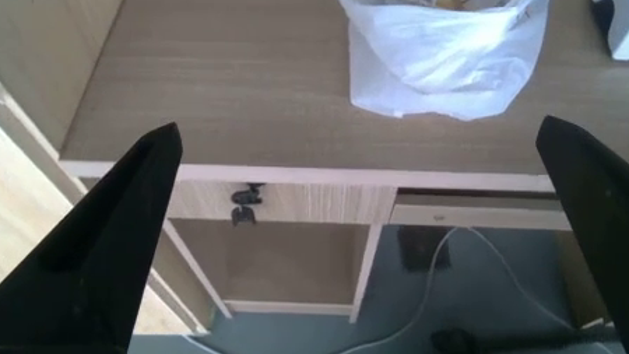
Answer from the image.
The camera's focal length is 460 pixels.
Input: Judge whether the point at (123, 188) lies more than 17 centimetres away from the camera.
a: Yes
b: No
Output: b
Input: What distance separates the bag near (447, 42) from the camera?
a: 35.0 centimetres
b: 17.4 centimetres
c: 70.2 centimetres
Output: a
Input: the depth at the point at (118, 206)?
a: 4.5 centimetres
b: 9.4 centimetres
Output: b
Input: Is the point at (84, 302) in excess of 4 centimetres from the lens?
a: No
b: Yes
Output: b
